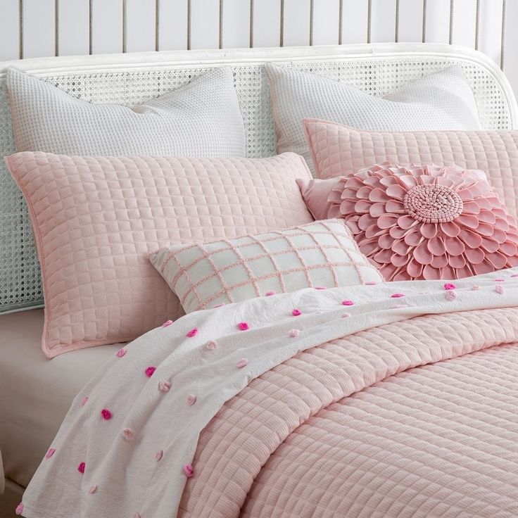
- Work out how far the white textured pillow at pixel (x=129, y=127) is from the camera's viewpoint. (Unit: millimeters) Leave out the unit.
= 3429
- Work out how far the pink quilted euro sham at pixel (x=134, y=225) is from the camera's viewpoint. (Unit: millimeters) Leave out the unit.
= 3078
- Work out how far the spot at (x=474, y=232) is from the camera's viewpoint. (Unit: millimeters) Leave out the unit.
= 3250
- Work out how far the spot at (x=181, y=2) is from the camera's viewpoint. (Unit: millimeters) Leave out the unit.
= 3768
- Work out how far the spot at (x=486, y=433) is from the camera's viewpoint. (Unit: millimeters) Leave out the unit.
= 2301
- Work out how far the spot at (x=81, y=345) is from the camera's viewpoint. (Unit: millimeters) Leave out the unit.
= 3039
